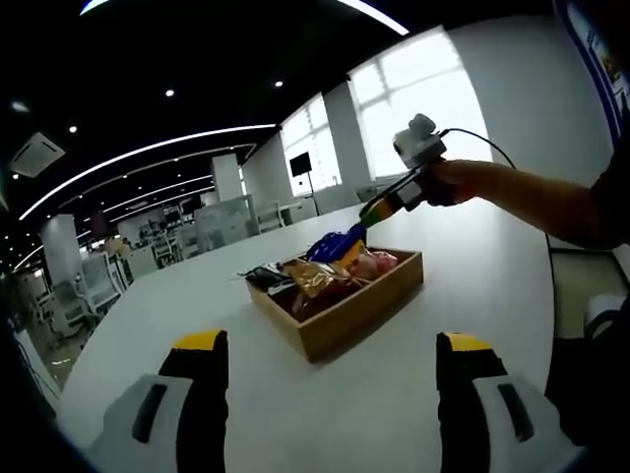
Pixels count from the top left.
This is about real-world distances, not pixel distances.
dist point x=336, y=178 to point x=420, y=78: 213.9 cm
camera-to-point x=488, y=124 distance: 138.5 cm
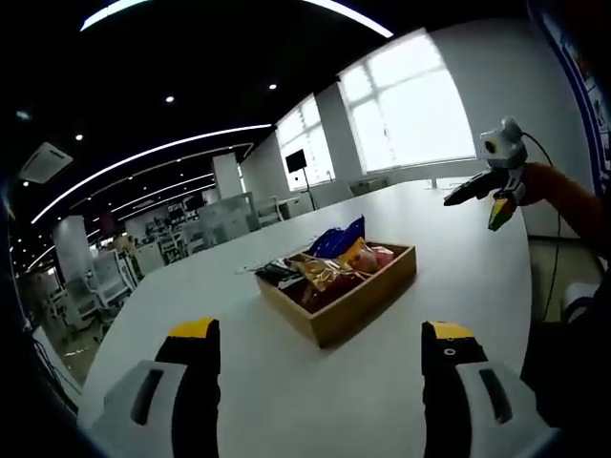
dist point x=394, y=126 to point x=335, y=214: 207.4 cm
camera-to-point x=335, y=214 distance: 100.3 cm
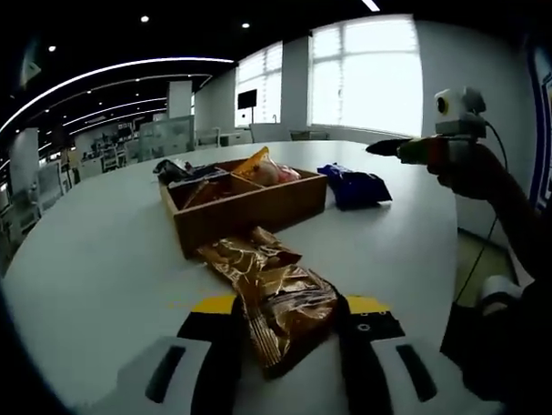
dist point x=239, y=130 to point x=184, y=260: 446.9 cm
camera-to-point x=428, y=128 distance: 147.7 cm
